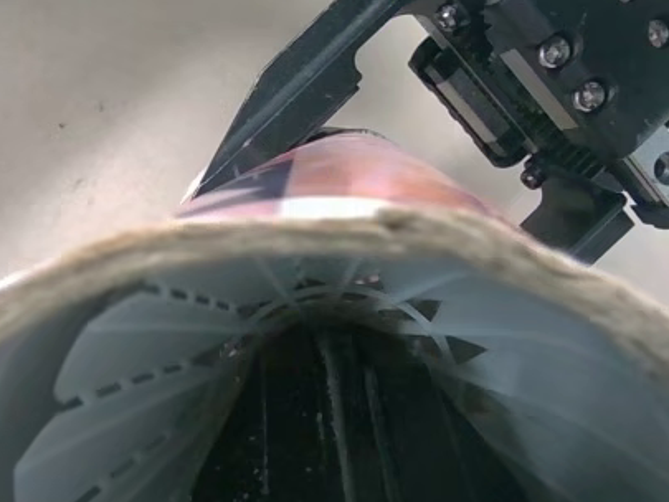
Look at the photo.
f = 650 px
- Could you estimate how far the shuttlecock near (99, 433) is from the camera (mm)?
= 65
- How far into the scene is the point at (389, 4), counting from the camera (mm)?
= 114
- the depth at the point at (52, 61) (mm)?
= 188
- what's the real distance the shuttlecock near (99, 433) to the point at (445, 403)
Give it in mm.
= 36
